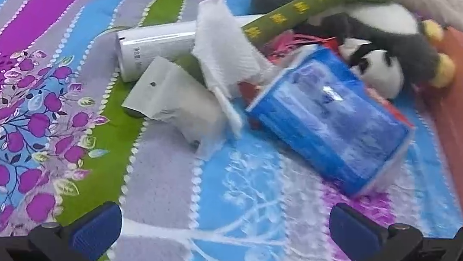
Q: What does the blue plastic pack measure across?
[A] 9.4 cm
[B] 6.7 cm
A: A
Q: What's the 3D distance the small panda plush at pixel (379, 66) to the blue plastic pack at pixel (326, 122)?
[A] 8.7 cm
[B] 5.8 cm
A: A
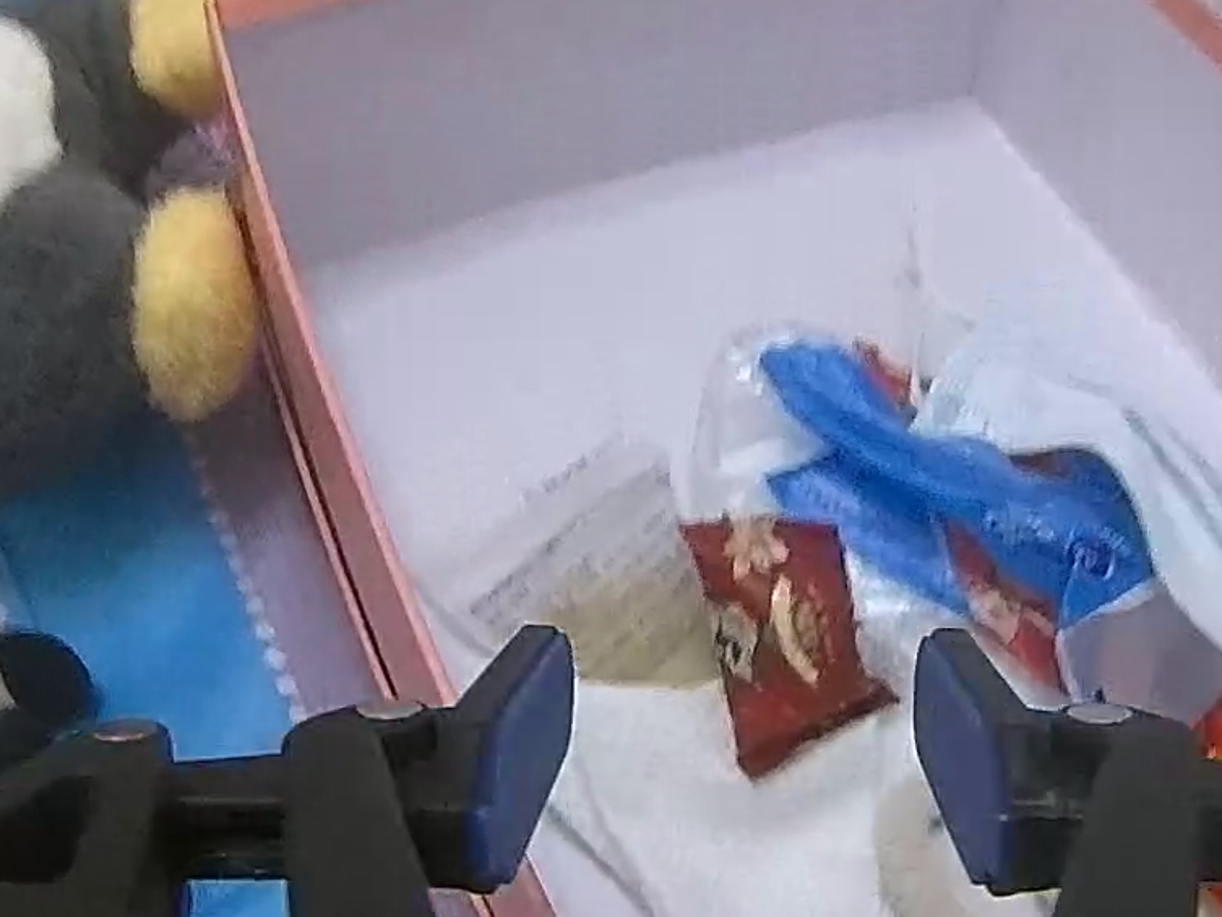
Q: What does the red pouch measure across?
[A] 18.4 cm
[B] 6.2 cm
[C] 10.6 cm
[D] 3.6 cm
A: D
